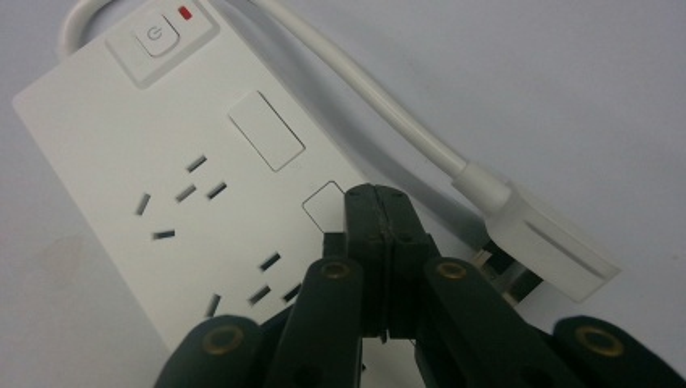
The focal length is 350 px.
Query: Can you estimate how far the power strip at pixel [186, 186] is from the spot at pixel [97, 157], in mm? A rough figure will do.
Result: 37 millimeters
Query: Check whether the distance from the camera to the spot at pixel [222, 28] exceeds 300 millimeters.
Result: nope
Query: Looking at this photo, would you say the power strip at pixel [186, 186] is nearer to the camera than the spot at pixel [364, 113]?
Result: yep
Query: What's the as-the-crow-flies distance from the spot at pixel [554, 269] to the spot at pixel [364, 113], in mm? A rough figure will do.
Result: Close to 88 millimeters.
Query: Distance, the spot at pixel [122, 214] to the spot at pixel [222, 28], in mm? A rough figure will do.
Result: Estimated: 76 millimeters.
